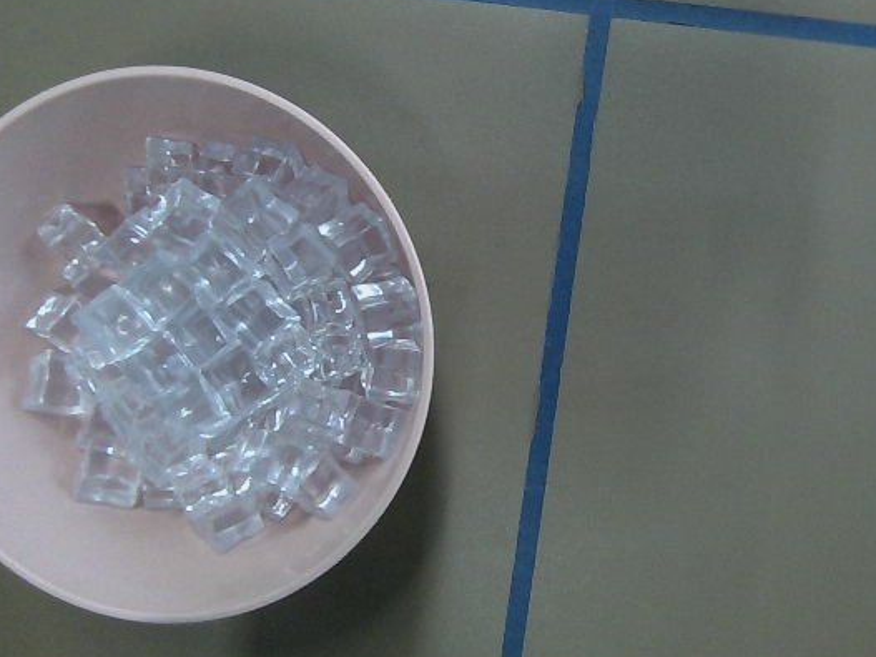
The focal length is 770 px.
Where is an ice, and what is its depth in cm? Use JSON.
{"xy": [55, 391], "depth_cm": 33.4}
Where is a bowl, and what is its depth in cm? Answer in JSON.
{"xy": [62, 147], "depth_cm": 30.3}
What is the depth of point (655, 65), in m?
0.358
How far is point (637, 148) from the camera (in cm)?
36.1
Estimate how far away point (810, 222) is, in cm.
35.9
